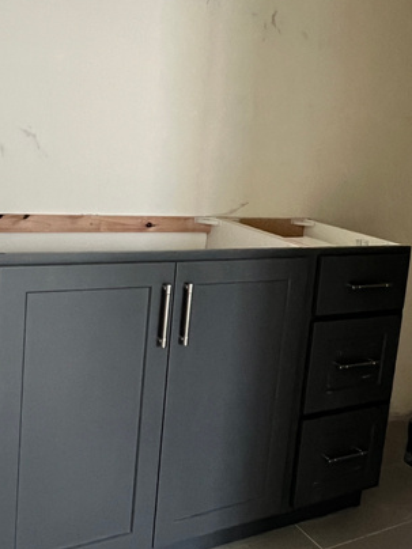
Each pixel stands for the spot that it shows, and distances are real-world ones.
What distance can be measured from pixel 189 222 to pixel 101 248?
0.31 m

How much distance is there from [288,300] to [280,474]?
512mm

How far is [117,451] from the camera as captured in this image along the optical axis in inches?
70.6

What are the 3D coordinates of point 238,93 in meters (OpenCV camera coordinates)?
(0.11, -0.60, 2.34)

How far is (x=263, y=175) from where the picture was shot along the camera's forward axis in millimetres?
2457

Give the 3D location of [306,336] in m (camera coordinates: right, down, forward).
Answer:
(0.28, 0.17, 2.01)

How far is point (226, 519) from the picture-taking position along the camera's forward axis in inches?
78.6

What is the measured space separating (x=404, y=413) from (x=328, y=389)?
114 centimetres

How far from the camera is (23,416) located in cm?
166

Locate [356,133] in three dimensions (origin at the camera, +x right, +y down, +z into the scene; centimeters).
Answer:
(56, -52, 262)

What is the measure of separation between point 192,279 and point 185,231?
1.92 feet

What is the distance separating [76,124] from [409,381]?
181 cm

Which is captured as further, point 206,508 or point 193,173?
point 193,173

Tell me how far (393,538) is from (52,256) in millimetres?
1337

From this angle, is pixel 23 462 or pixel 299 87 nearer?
pixel 23 462

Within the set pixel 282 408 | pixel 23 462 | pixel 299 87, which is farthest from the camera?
pixel 299 87

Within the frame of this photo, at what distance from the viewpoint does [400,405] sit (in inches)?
120

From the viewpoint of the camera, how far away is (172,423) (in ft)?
6.08

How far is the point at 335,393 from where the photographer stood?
6.89ft

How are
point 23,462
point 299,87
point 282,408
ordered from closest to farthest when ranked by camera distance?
point 23,462, point 282,408, point 299,87

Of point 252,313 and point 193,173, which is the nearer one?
point 252,313

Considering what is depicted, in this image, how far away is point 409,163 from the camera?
2.78 m

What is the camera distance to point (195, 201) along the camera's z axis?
7.70 feet
